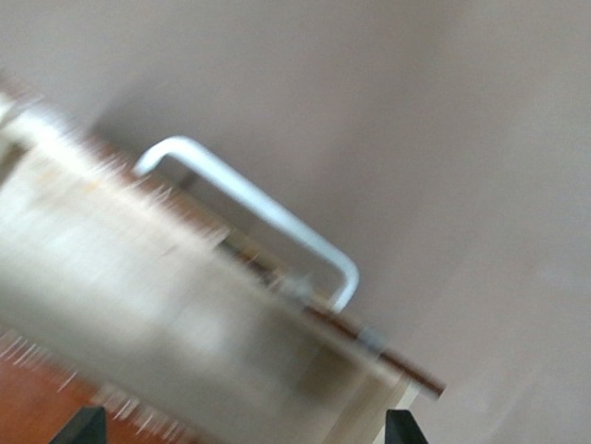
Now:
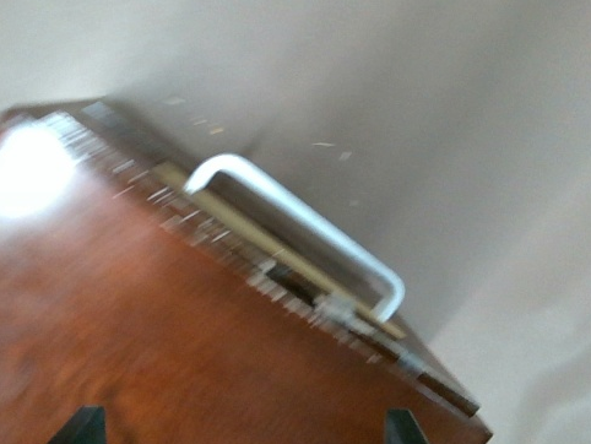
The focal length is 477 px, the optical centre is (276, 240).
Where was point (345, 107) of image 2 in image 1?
[239, 202]
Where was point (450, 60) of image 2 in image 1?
[337, 157]
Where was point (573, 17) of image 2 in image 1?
[442, 119]
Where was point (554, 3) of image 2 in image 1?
[424, 107]
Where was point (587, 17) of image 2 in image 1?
[455, 119]
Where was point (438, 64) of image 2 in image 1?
[325, 161]
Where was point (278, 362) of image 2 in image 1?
out of view
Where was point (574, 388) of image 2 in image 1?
out of view
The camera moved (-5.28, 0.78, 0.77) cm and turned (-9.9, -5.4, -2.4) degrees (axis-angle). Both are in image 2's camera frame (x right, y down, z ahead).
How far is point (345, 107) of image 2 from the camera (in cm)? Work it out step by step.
In image 1: (239, 202)
Lens distortion: small
Corrected for the turn = (239, 202) rotated by (9.9, 5.4, 2.4) degrees = (287, 117)
Disparity in x = 287 - 345 = -58 px
Pixels from centre = 287 - 276 = 11 px
Depth = (focal length * move right - pixels from centre * move ahead) / disparity = (477 * (-5.28) - 11 * 0.77) / (-58) = (-2518.56 - 8.47) / (-58) = -2527.03 / (-58) = 43.6 cm
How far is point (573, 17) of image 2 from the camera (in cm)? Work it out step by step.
In image 1: (442, 119)
Lens distortion: small
Corrected for the turn = (442, 119) rotated by (9.9, 5.4, 2.4) degrees = (514, 28)
Disparity in x = 514 - 573 = -59 px
Pixels from centre = 514 - 276 = 238 px
Depth = (focal length * move right - pixels from centre * move ahead) / disparity = (477 * (-5.28) - 238 * 0.77) / (-59) = (-2518.56 - 183.26) / (-59) = -2701.82 / (-59) = 45.8 cm
